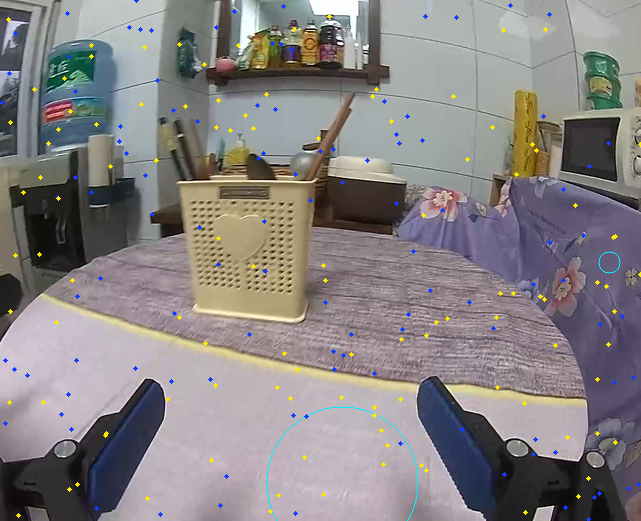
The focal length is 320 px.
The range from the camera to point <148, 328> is 12.5 in.
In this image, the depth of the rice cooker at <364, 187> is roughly 34.2 in.
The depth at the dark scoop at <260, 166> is 13.5 in.
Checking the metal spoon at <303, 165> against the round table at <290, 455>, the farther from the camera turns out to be the metal spoon.
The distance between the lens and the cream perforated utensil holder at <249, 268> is 13.3 in.
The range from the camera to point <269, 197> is 12.2 in.
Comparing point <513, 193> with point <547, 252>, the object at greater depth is point <513, 193>.
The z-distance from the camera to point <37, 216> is 31.9 in.
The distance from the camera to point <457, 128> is 48.3 in.
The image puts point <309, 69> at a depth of 44.8 in.
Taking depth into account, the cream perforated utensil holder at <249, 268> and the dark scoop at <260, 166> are 4.5 in apart.
